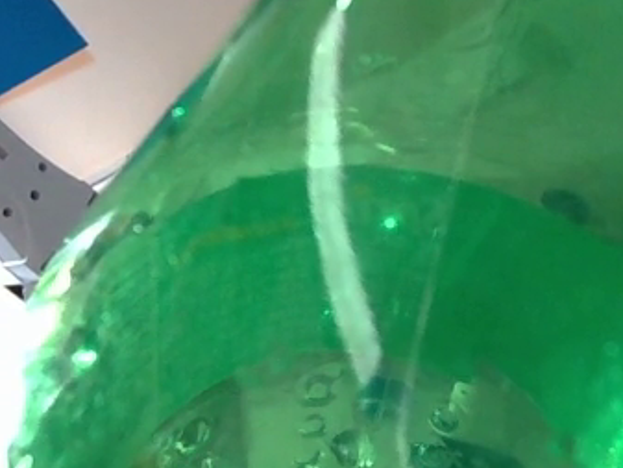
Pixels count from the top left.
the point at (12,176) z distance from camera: 17 inches
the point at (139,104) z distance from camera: 30 inches
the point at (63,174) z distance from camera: 18 inches
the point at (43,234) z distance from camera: 17 inches
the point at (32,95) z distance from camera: 29 inches
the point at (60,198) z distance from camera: 18 inches
